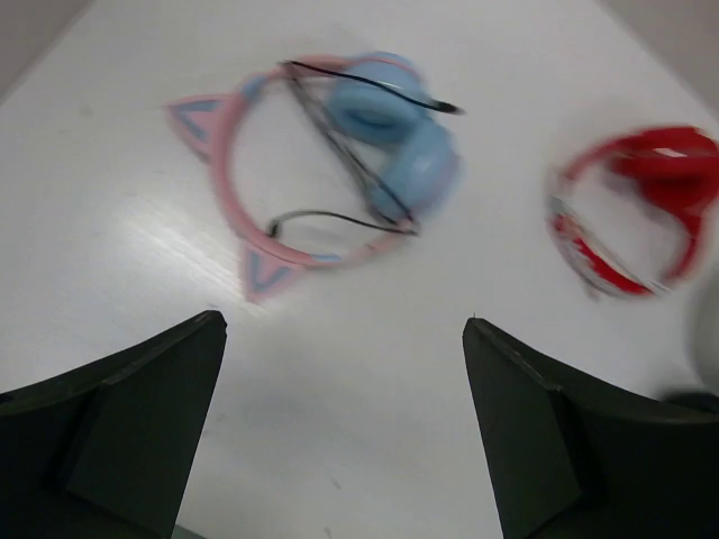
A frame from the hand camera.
Question: What distance is the cat-ear headphones at (x=670, y=162) from the robot's fingertips? Answer in cm. Roughly is fine.
Answer: 43

Question: How far apart are the jaw tips and the light blue earcup at (x=375, y=117)? Answer in cm. Roughly is fine.
Answer: 25

